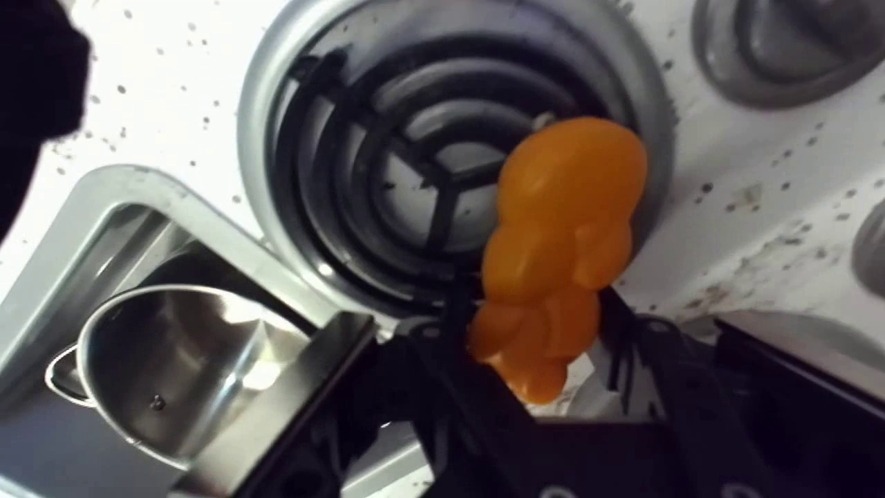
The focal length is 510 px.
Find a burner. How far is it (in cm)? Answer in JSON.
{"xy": [429, 120], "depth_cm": 16.2}
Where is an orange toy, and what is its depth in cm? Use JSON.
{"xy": [572, 173], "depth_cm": 12.3}
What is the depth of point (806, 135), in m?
0.163
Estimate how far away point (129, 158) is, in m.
0.193
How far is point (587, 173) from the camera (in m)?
0.124
